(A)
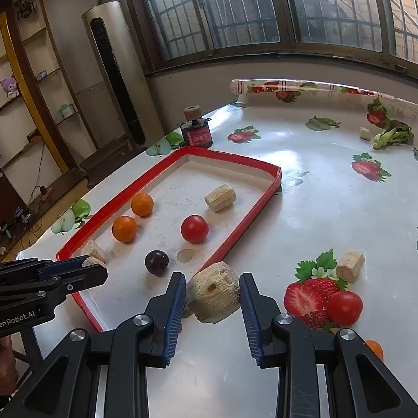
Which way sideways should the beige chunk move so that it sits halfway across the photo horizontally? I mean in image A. Left
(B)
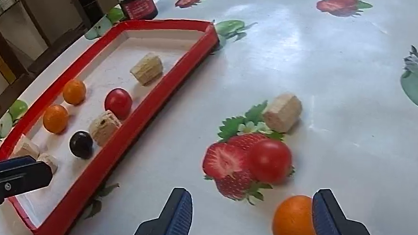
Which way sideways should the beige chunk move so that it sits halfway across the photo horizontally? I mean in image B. Left
